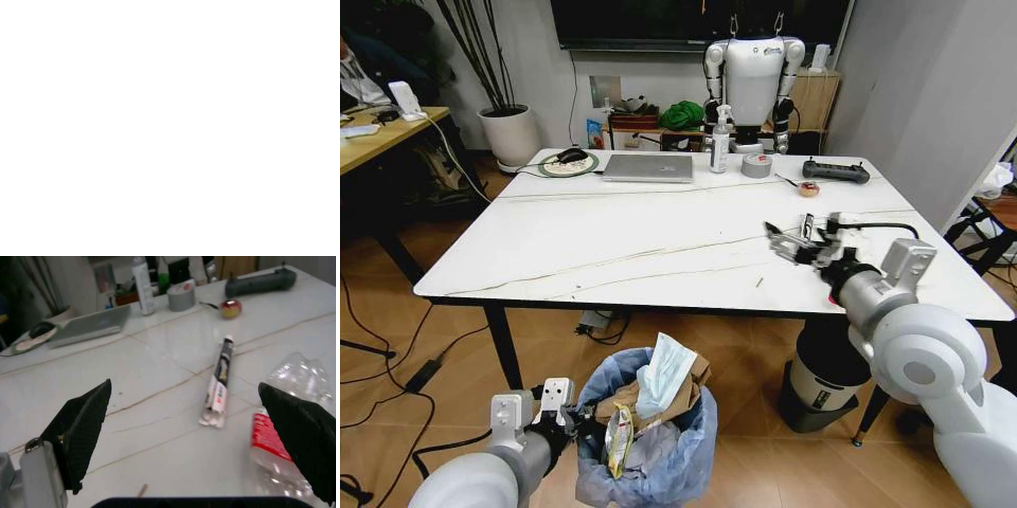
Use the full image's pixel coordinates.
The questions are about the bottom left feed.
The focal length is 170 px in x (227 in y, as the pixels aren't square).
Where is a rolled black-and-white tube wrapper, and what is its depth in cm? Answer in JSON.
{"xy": [220, 379], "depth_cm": 31.1}
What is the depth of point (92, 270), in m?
2.275
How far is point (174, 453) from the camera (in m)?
0.263
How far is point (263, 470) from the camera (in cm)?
21.7
